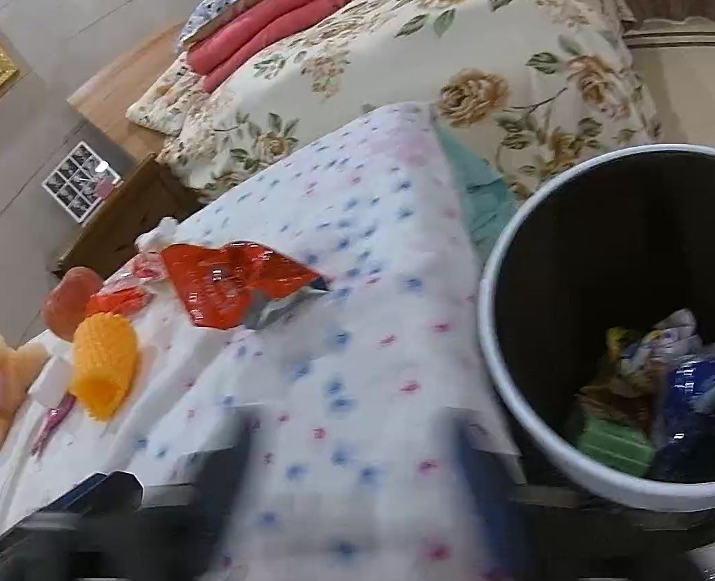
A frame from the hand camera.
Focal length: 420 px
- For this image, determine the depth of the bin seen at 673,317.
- 0.23 metres
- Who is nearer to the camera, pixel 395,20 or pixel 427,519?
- Pixel 427,519
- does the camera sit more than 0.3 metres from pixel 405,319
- No
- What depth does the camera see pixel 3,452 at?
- 0.41 metres
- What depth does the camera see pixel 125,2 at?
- 1.46 metres
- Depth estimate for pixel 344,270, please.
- 0.24 metres
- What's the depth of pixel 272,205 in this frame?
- 0.36 metres
